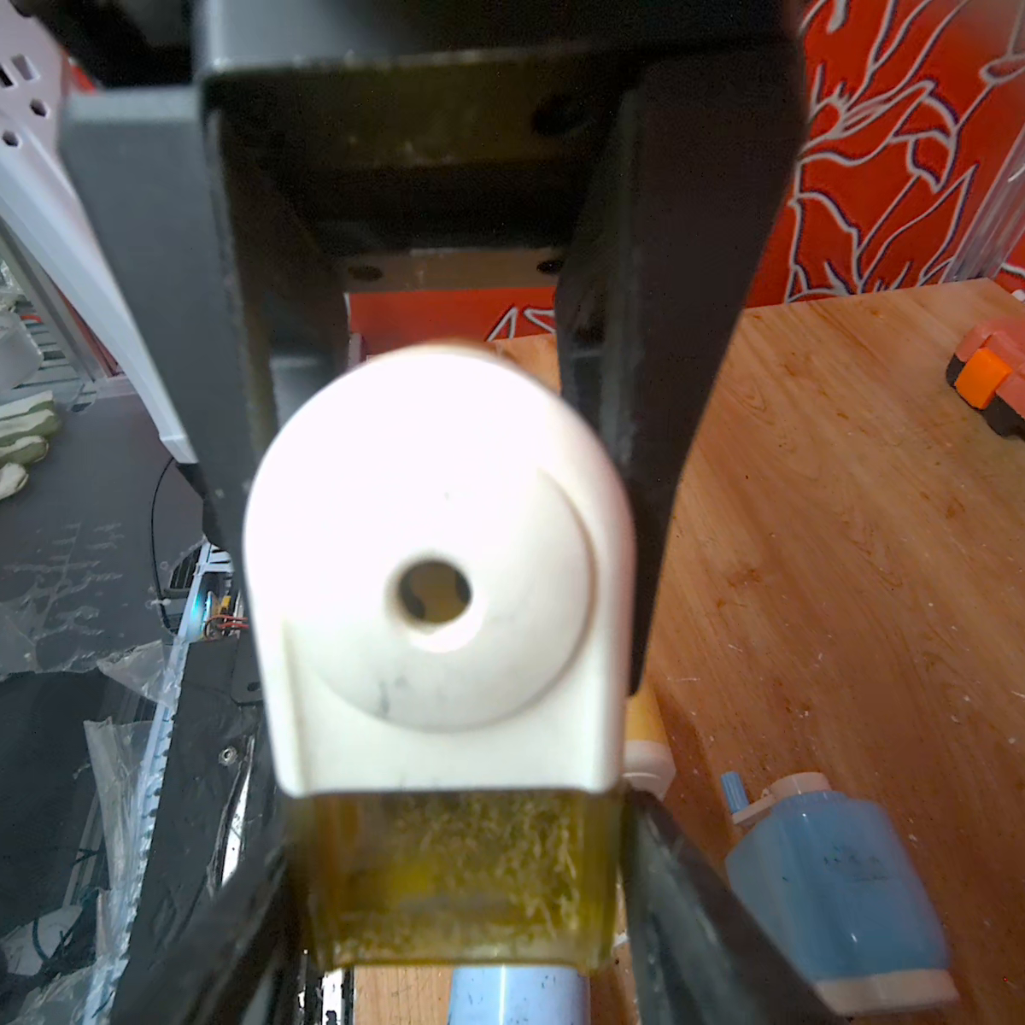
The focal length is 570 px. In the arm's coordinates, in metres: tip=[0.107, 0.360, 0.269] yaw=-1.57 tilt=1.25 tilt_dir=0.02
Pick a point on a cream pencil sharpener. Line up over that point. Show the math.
Cream pencil sharpener: at (435, 568)
Where the gripper would land: (490, 983)
Error right in the picture ≈ -0.001 m
Error up in the picture ≈ 0.008 m
Picture right, in the arm's axes = (cos(yaw), sin(yaw)) = (cos(-1.57), sin(-1.57)) = (0.001, -1.000)
Picture up, in the arm's axes = (-sin(yaw), cos(yaw)) = (1.000, 0.001)
Move = error right * picture right + error up * picture up = -0.001 * (0.001, -1.000) + 0.008 * (1.000, 0.001) = (0.008, 0.001) m
Target = tip + move = (0.107, 0.360) + (0.008, 0.001) = (0.115, 0.361) m
Length of the move = sqrt(0.008^2 + 0.001^2) = 0.008 m
Lined up before the move (within 0.02 m)? 0.008 < 0.02, so yes
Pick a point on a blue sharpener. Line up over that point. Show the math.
Blue sharpener: at (834, 888)
Where the gripper would land: (490, 983)
Error right in the picture ≈ 0.138 m
Error up in the picture ≈ 0.030 m
Picture right, in the arm's axes = (cos(yaw), sin(yaw)) = (cos(-1.57), sin(-1.57)) = (0.001, -1.000)
Picture up, in the arm's axes = (-sin(yaw), cos(yaw)) = (1.000, 0.001)
Move = error right * picture right + error up * picture up = 0.138 * (0.001, -1.000) + 0.030 * (1.000, 0.001) = (0.030, -0.138) m
Target = tip + move = (0.107, 0.360) + (0.030, -0.138) = (0.137, 0.222) m
Length of the move = sqrt(0.030^2 + (-0.138)^2) = 0.141 m
Lined up before the move (within 0.02 m)? 0.141 >= 0.02, so no
